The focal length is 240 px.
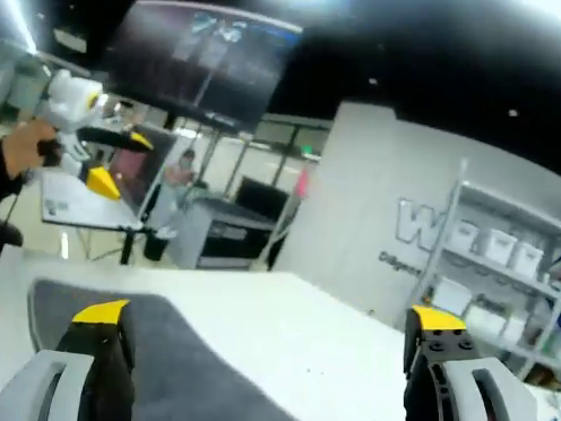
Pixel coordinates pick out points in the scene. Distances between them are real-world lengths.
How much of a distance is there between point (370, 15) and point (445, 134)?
1596 millimetres

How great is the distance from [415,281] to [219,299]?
2.290m

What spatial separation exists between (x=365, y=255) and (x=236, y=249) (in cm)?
143.0

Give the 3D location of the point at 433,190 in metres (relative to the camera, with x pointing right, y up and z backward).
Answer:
(1.697, 0.196, -2.264)

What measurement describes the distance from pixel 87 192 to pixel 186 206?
1861 millimetres

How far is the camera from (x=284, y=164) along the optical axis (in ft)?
13.212

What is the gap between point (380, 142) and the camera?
8.692 feet

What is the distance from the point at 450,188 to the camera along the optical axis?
2.157 meters

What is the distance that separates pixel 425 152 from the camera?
2363mm

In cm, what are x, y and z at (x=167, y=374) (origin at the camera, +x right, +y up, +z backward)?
(-17.4, -26.7, -28.9)

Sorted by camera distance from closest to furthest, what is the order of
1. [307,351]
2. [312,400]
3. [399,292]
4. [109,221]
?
[312,400], [109,221], [307,351], [399,292]

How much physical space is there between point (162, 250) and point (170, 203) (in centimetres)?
54.9

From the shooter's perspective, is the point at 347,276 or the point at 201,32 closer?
the point at 201,32

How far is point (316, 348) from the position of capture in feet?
1.844

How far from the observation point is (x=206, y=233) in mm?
2197

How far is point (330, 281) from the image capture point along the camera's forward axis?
8.751ft

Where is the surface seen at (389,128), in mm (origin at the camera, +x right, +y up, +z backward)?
(1351, 982, -2611)

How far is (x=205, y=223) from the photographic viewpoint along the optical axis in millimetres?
2208

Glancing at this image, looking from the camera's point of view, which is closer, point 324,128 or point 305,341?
point 305,341

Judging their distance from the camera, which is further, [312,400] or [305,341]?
[305,341]

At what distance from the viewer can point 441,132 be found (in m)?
2.279

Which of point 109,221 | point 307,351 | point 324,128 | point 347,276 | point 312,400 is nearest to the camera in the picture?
point 312,400

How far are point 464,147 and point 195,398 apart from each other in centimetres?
307.9
